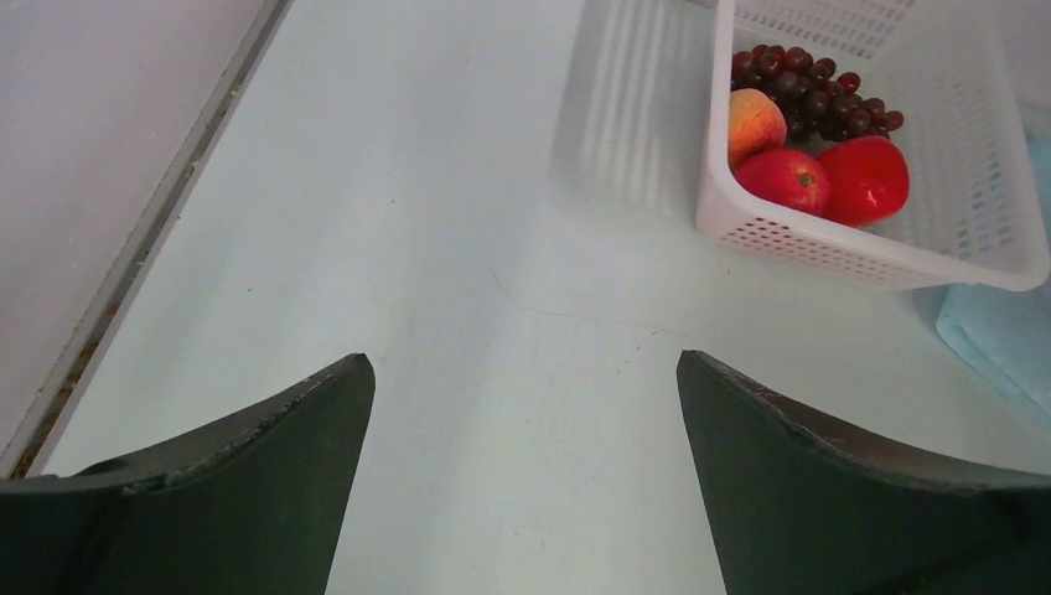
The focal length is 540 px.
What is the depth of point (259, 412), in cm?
9.9
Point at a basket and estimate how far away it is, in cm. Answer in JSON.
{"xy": [964, 236], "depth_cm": 43.2}
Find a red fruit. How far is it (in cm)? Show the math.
Location: (866, 167)
Edge pixels: (830, 184), (908, 177)
Size in pixels = sqrt((908 - 830)**2 + (184 - 177)**2) = 78 px
Actual size ~ 6.3 cm
Distance = focal length * actual size / size in pixels = 540 * 6.3 / 78 = 43.6 cm
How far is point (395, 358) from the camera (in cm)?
37.4
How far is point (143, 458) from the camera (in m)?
0.077
